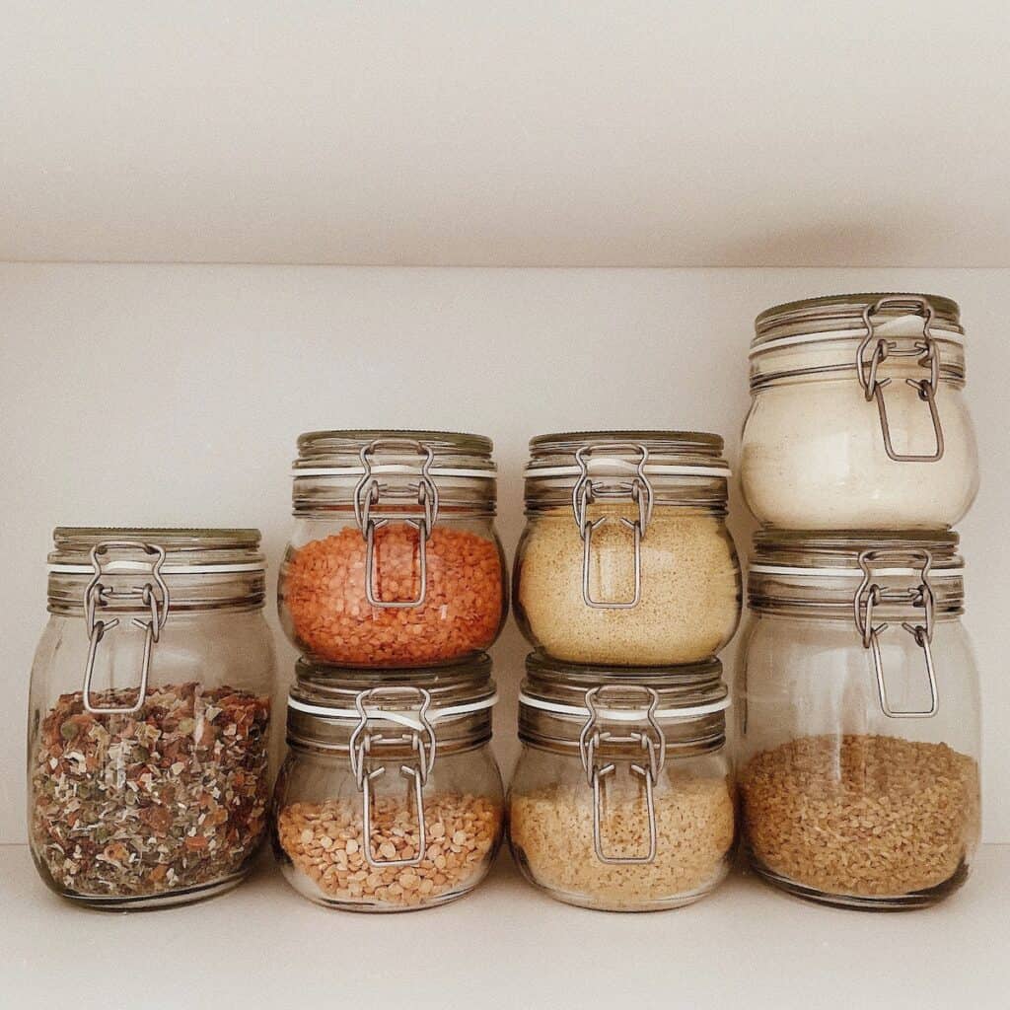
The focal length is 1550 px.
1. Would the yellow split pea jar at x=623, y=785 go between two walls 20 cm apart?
Yes
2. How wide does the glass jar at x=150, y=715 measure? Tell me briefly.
Around 10.6 cm across.
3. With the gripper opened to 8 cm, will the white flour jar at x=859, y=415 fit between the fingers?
No
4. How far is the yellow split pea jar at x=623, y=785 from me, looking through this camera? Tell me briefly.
Around 68.6 cm.
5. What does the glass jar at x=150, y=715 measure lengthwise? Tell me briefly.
About 16.8 cm.
